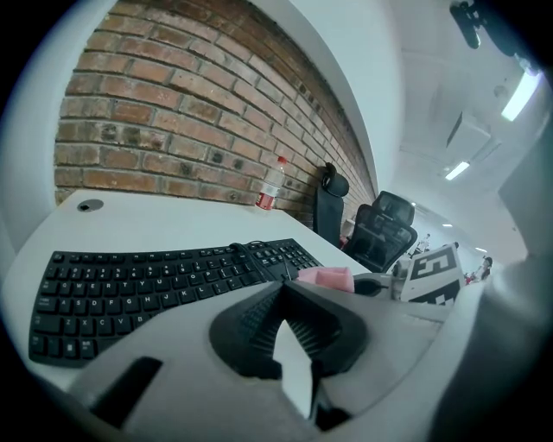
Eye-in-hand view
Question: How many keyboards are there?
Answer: One

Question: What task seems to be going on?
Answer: Handling a small pink object at a desk

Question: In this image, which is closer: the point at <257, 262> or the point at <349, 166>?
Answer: Going with the point at <257, 262>.

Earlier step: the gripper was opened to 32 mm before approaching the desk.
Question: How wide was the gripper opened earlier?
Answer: 32 mm

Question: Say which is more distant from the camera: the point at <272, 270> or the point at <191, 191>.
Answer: It's the point at <191, 191>.

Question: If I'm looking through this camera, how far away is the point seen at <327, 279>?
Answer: Somewhere near 0.182 metres.

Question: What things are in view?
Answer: A black keyboard, a bottle with a red cap, a small pink object, office chairs, a white desk and a brick wall are in view.

